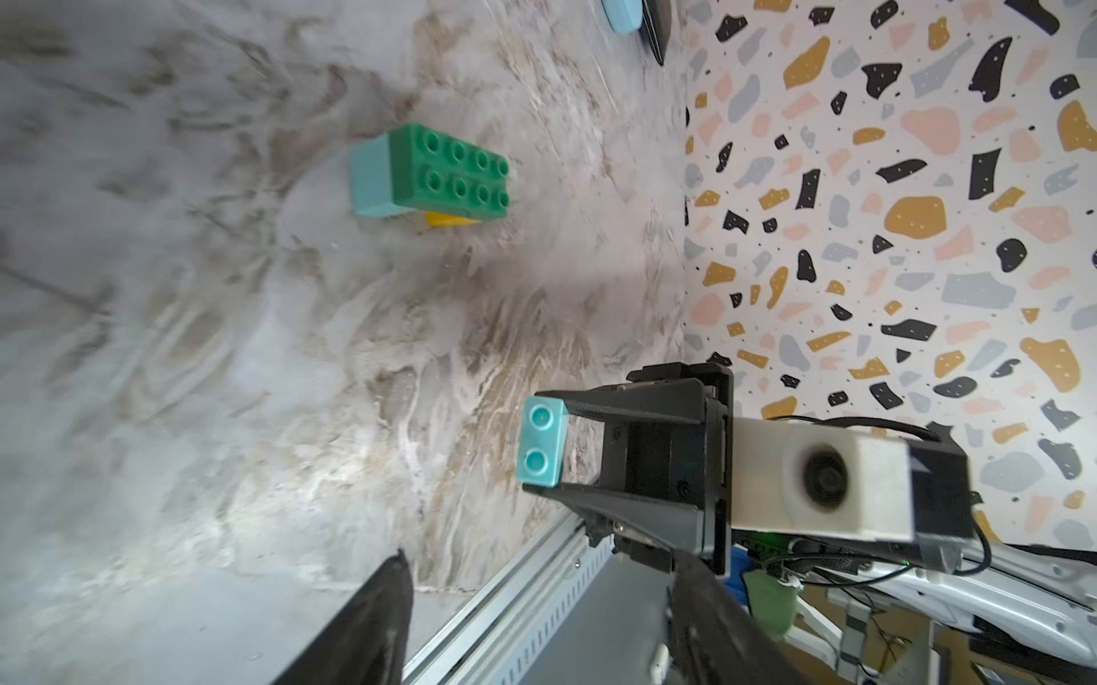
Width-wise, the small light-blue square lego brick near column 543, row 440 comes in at 0.7 inches.
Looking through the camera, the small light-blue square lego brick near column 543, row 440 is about 6.1 inches away.
